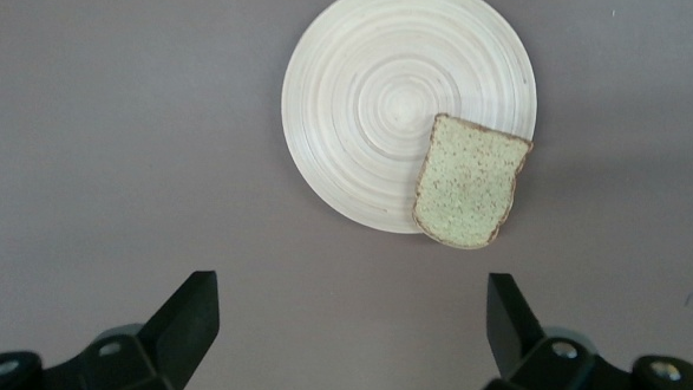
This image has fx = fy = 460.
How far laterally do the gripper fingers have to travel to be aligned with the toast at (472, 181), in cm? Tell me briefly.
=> Roughly 11.6 cm to the right for the toast at (472, 181).
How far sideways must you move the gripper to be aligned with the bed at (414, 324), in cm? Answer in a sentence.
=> I don't see a bed.
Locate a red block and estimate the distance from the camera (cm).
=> There isn't a red block in this view.
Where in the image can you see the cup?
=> I don't see any cup in this image.
